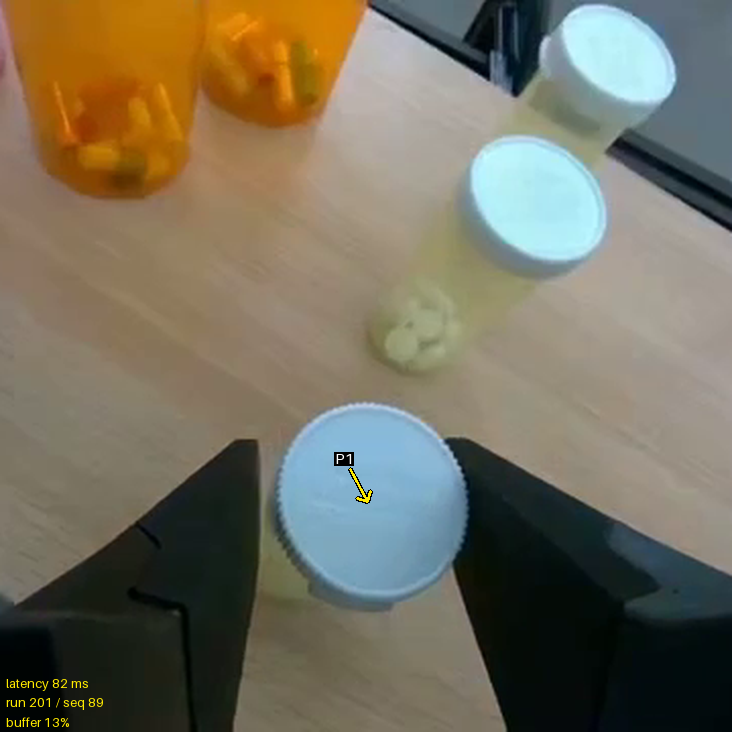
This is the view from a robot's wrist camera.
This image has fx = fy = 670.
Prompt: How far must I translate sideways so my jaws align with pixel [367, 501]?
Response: Left: 0.002 metres.

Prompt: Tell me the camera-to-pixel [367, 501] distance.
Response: 0.092 metres.

